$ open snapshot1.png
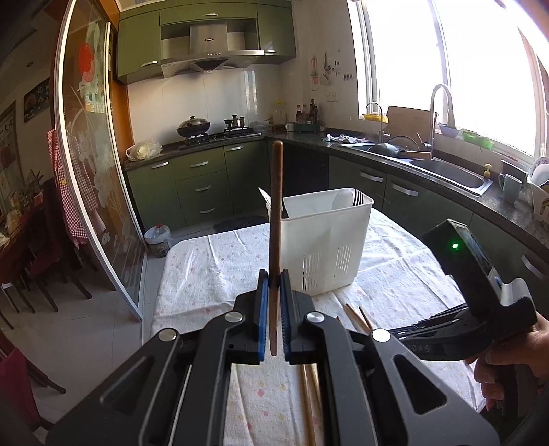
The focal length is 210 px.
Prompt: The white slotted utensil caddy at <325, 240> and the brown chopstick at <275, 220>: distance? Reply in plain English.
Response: About 18.5 centimeters, straight-line.

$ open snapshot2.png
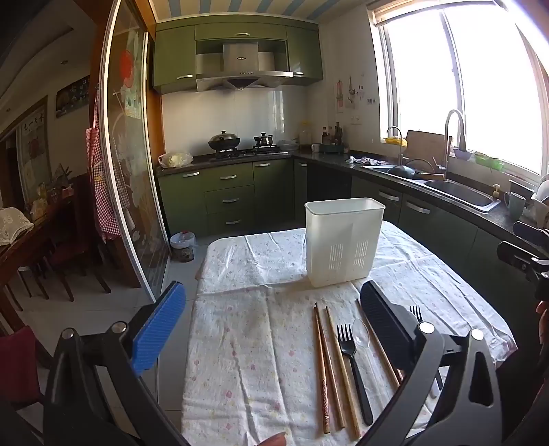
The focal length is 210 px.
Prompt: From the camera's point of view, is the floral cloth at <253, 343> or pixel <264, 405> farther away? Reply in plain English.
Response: The floral cloth at <253, 343> sits farther back.

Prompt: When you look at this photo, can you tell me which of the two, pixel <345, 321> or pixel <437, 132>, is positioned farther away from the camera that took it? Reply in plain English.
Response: It would be pixel <437, 132>.

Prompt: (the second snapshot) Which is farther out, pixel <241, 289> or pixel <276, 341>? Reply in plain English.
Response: The farther one is pixel <241, 289>.

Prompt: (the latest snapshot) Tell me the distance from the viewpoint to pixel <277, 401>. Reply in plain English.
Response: Roughly 20.0 centimeters from the viewpoint.

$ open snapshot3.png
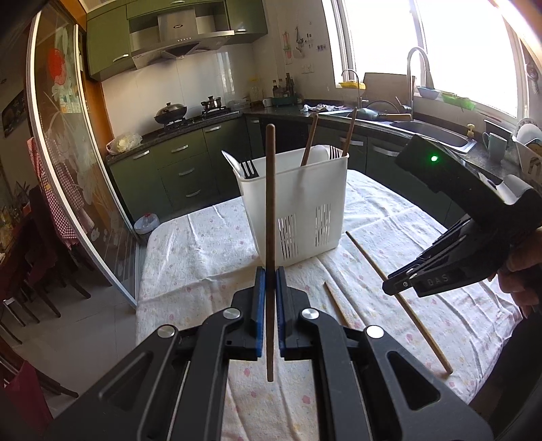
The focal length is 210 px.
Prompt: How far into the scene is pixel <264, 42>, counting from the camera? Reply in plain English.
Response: 165.3 centimeters or so.

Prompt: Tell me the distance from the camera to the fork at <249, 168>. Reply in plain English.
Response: The camera is 27.5 centimeters from the fork at <249, 168>.

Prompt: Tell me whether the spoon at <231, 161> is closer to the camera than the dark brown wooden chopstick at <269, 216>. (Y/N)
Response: N.

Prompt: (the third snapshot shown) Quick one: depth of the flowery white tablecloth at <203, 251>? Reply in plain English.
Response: About 38.3 centimeters.

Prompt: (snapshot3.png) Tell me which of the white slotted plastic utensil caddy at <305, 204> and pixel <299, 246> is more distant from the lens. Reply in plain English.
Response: Pixel <299, 246>, by depth.

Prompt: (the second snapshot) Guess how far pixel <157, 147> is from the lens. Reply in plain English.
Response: Maybe 175.6 centimeters.

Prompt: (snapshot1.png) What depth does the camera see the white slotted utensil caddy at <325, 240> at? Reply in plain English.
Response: About 28.0 centimeters.

